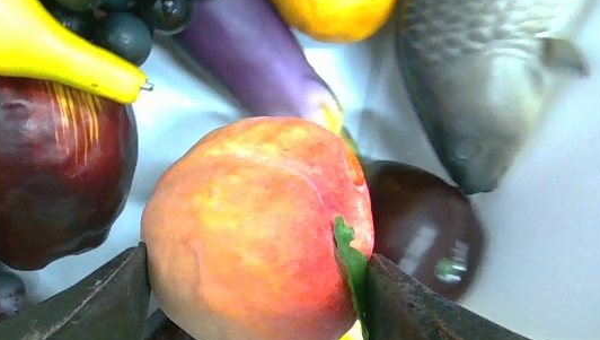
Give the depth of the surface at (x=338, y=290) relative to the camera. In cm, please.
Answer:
Approximately 12.5 centimeters
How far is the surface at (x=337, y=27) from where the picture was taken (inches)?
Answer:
Approximately 6.9 inches
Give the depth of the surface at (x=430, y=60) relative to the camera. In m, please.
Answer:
Approximately 0.165 meters
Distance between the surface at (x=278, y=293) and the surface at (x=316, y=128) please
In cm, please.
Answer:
Approximately 4.8 centimeters
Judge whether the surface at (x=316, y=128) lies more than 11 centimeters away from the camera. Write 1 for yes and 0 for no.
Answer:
1
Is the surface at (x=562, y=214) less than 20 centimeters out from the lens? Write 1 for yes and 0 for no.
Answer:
1
